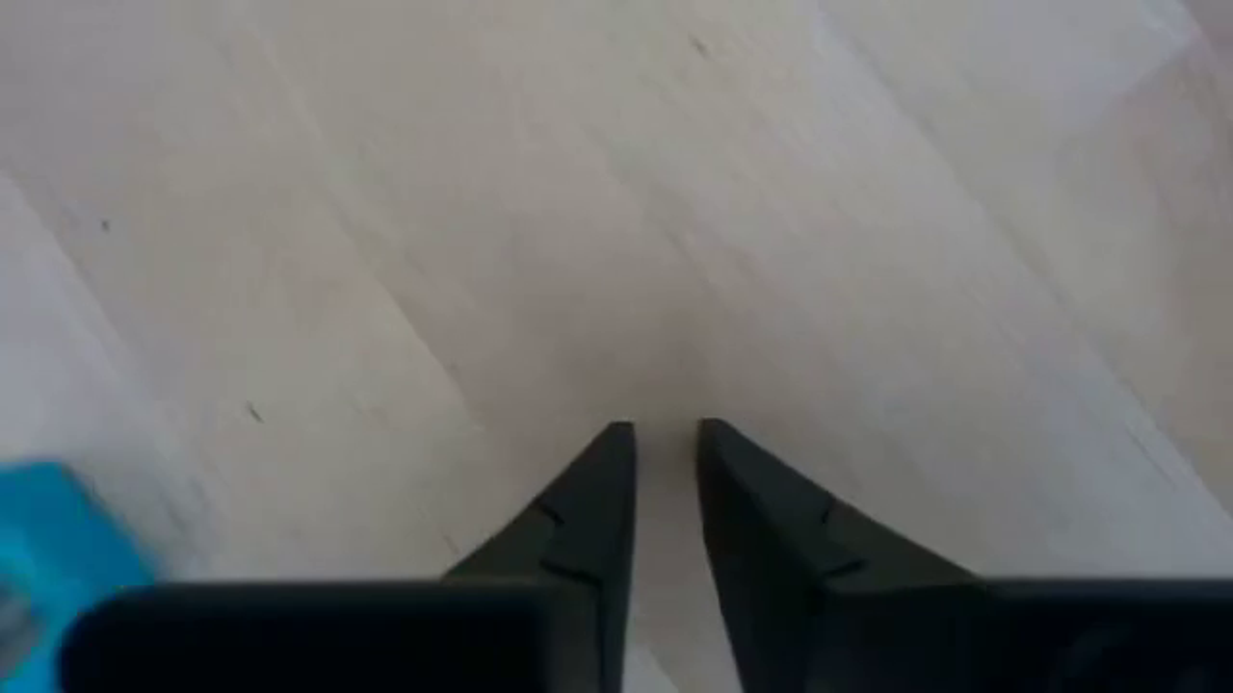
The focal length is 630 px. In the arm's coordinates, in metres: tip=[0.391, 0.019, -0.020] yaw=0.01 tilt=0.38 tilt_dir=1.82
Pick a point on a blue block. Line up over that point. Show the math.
Blue block: at (70, 559)
Where the gripper would land: (674, 449)
Gap right in the image ≈ -0.101 m
Gap up in the image ≈ -0.019 m
Image right, in the arm's axes = (cos(yaw), sin(yaw)) = (cos(0.01), sin(0.01)) = (1.000, 0.010)
Image up, in the arm's axes = (-sin(yaw), cos(yaw)) = (-0.010, 1.000)
Move = gap right × image right + gap up × image up = -0.101 × (1.000, 0.010) + (-0.019) × (-0.010, 1.000) = (-0.101, -0.020) m
Target = tip + move = (0.391, 0.019) + (-0.101, -0.020) = (0.290, -0.001) m
Distance to move = √((-0.101)² + (-0.020)²) = 0.103 m
Already lined up (within 0.02 m)? 0.103 ≥ 0.02, so no
